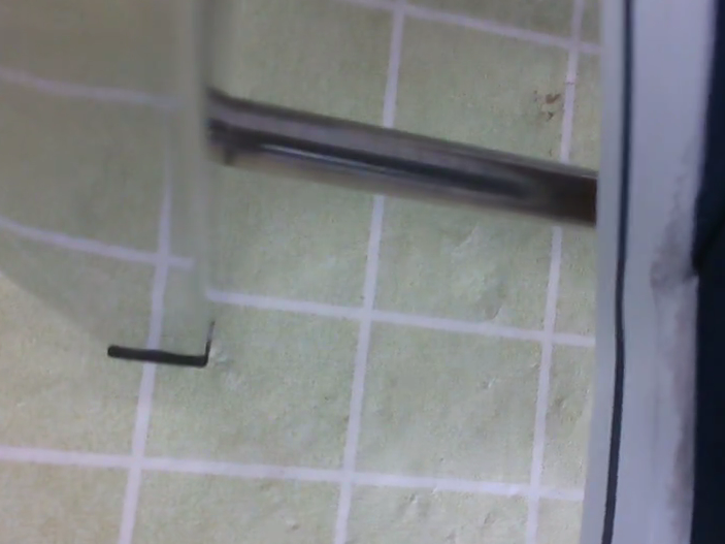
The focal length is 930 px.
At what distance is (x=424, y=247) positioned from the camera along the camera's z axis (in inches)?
9.42

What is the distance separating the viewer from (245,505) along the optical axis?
0.731 ft

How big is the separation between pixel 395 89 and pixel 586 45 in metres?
0.056

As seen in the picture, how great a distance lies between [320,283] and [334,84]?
51 millimetres

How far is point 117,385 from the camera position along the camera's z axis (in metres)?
0.222

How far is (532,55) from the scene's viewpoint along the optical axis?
252 millimetres

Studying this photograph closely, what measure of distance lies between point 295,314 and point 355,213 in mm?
30

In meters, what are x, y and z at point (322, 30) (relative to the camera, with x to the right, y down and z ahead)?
(-0.010, -0.061, 0.243)

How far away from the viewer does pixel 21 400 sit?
219mm

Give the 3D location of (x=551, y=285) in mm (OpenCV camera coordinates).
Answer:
(50, 3, 244)

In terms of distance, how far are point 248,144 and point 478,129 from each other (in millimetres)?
98

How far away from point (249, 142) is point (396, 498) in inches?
4.15

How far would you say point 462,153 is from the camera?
16.8 centimetres

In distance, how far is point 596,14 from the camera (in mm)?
257

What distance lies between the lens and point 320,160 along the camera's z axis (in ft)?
0.542

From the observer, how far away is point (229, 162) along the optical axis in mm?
166

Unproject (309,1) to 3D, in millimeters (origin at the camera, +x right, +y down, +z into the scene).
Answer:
(-13, -68, 243)

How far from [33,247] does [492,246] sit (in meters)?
0.110
